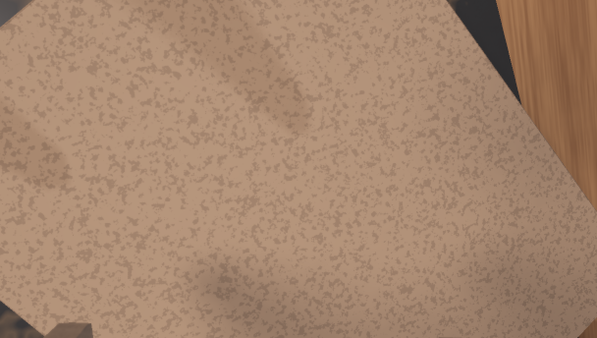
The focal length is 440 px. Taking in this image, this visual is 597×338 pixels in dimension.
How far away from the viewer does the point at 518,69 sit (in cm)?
19.7

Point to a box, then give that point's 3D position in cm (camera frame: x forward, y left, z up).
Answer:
(253, 163), at (15.4, 1.6, 0.2)

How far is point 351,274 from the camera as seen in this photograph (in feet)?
0.557

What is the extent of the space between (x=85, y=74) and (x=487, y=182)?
15.1 cm

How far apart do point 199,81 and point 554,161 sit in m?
0.145

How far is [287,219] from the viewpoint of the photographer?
16.0 cm

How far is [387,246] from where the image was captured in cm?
17.2

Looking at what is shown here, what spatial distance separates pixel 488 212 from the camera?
0.180 meters

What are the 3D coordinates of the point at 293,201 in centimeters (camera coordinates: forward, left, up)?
(16.0, 0.2, -1.2)

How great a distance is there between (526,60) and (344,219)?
11.3 centimetres

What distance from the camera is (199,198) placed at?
0.498 feet

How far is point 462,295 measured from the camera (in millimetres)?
183

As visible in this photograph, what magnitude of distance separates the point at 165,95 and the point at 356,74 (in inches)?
2.63

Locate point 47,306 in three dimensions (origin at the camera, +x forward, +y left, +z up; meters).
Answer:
(0.146, 0.082, -0.044)

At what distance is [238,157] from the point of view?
0.152 meters
